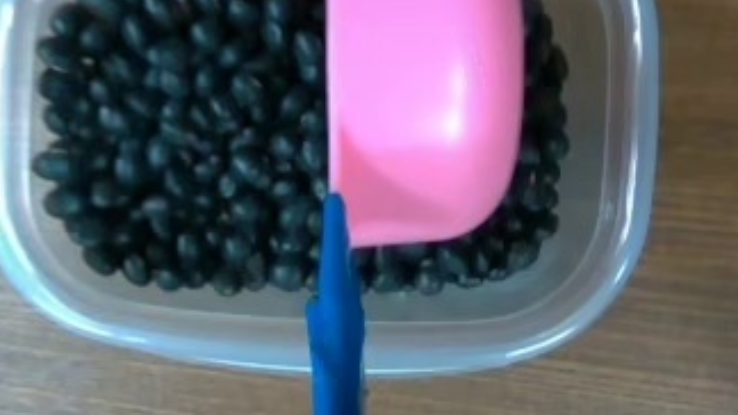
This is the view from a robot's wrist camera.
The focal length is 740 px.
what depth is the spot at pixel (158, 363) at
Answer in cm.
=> 25.0 cm
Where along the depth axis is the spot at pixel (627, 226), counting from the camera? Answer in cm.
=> 16.9 cm
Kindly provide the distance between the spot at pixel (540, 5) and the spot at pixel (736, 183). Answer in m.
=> 0.093 m
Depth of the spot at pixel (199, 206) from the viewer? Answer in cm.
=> 20.6 cm
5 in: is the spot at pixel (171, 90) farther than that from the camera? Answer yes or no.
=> yes
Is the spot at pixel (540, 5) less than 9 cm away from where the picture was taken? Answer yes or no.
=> no
